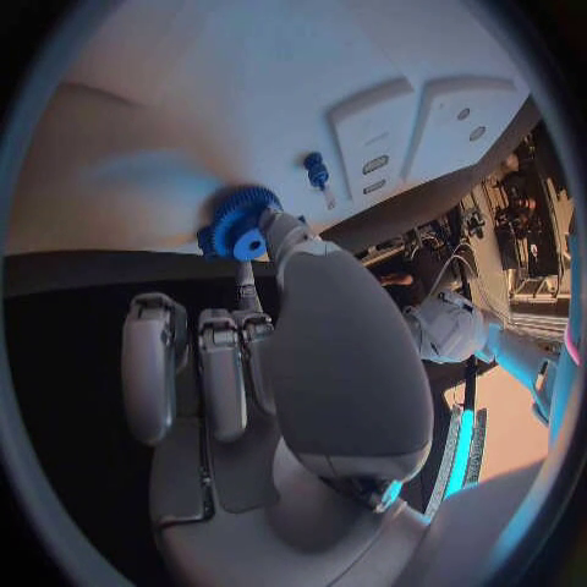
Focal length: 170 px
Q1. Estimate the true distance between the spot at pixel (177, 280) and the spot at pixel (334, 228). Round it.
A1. Roughly 26 cm

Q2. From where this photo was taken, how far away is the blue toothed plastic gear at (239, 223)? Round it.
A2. Roughly 13 cm

